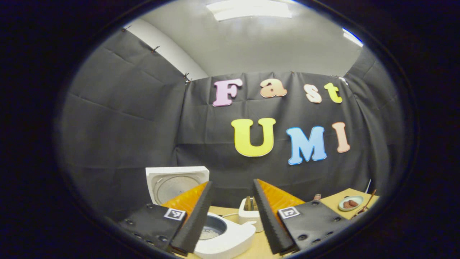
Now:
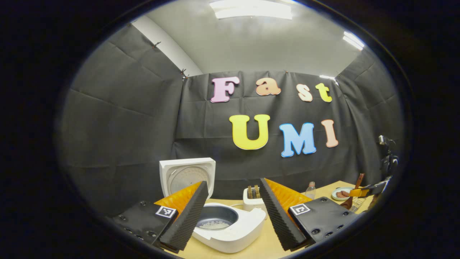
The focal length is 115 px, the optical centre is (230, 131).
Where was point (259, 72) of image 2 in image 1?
[263, 74]
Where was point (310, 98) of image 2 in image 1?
[319, 99]
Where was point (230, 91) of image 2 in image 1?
[233, 94]
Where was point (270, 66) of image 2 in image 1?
[277, 67]
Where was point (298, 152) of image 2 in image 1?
[307, 159]
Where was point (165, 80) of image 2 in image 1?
[167, 84]
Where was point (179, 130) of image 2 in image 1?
[181, 135]
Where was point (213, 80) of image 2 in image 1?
[215, 83]
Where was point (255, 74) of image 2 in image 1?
[259, 76]
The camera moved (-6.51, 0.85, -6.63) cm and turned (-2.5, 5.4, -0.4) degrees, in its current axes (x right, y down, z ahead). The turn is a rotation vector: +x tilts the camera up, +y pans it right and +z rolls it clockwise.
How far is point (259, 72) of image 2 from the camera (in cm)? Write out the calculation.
Same point in image 1: (263, 74)
Lens distortion: too large to triangulate
Estimated depth ≈ 107.5 cm
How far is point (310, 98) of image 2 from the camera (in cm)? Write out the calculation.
Same point in image 1: (319, 99)
Lens distortion: too large to triangulate
Estimated depth ≈ 93.2 cm
